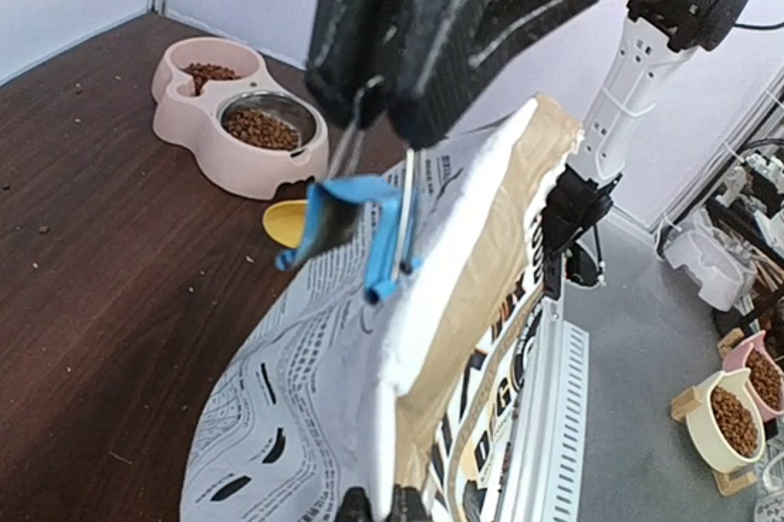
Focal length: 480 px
Q: Give the along-axis distance from the fingertip plane to the yellow scoop.
A: 356 millimeters
B: 704 millimeters
A: A
Q: Find the depth of the blue clip.
A: 75 millimeters
B: 33 millimeters
C: 113 millimeters
D: 50 millimeters
A: A
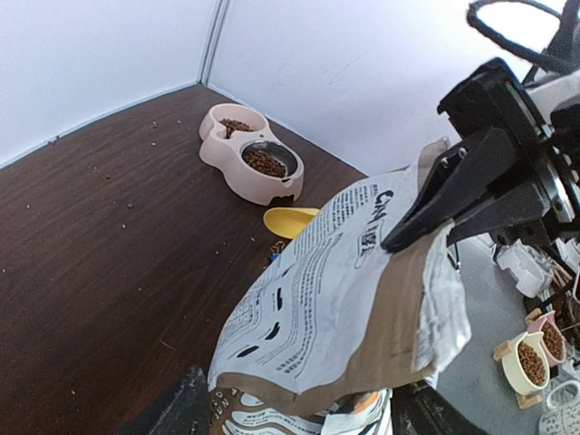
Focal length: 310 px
Q: Give the along-axis distance from the fingertip plane to the yellow scoop.
A: 388 millimeters
B: 791 millimeters
A: A
